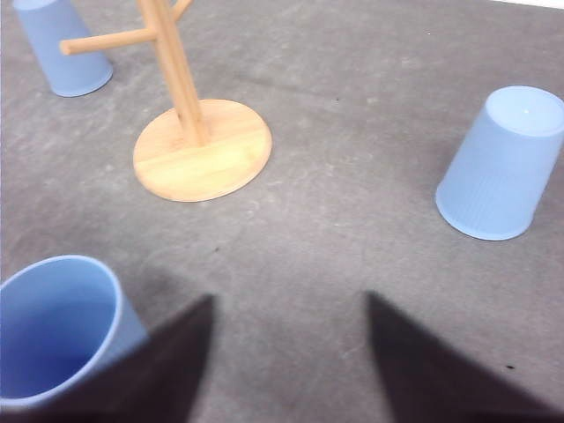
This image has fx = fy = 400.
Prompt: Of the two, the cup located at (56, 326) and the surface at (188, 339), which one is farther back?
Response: The cup located at (56, 326)

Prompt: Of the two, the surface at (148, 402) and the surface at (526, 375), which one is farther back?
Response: The surface at (526, 375)

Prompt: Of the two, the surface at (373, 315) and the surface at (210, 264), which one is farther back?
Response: The surface at (210, 264)

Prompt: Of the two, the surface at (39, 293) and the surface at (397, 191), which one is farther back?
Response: The surface at (397, 191)

